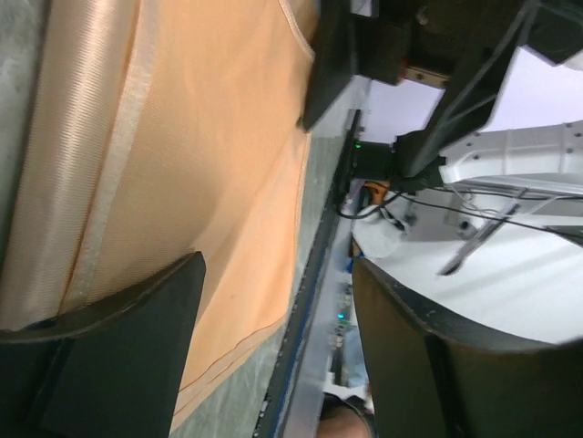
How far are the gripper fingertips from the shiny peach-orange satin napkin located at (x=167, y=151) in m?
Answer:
Distance is 0.061 meters.
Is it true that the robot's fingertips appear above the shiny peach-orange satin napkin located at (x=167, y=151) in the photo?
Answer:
No.
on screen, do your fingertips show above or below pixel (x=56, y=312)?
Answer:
In the photo, the fingertips are above pixel (x=56, y=312).
